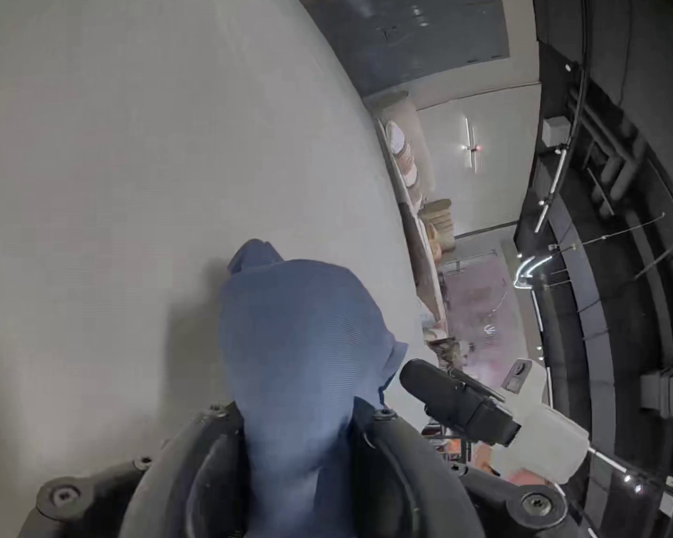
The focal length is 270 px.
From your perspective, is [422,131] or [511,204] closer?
[422,131]

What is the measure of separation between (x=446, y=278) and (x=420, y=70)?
5.922m

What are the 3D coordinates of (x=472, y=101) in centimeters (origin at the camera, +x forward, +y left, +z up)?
(266.1, -171.2, 207.9)

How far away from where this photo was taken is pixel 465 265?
6870 millimetres

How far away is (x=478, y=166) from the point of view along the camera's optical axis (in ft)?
12.178

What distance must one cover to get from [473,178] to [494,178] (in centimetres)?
41.5

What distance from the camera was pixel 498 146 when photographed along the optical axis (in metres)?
3.323

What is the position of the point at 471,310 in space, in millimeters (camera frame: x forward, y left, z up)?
(6538, -3606, -1041)

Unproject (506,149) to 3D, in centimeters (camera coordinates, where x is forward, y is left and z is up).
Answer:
(334.9, -260.7, 184.2)

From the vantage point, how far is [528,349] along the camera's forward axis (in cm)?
494.9

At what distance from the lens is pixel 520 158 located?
3.489 m

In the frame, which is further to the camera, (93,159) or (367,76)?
(367,76)

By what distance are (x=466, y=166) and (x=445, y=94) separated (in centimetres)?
139.7

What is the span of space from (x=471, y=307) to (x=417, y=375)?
23.915 ft

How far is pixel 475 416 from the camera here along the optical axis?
0.189m

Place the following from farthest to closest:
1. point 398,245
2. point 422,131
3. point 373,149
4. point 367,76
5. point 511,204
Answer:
point 511,204
point 422,131
point 367,76
point 373,149
point 398,245

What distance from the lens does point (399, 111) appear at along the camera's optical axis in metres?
2.655

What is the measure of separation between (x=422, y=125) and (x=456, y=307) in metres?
5.291

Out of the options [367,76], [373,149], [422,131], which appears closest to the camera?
[373,149]

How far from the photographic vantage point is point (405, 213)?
209.4cm

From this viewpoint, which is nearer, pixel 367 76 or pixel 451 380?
pixel 451 380

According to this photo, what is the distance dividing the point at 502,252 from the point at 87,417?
7462 millimetres

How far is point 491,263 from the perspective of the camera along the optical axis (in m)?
6.265
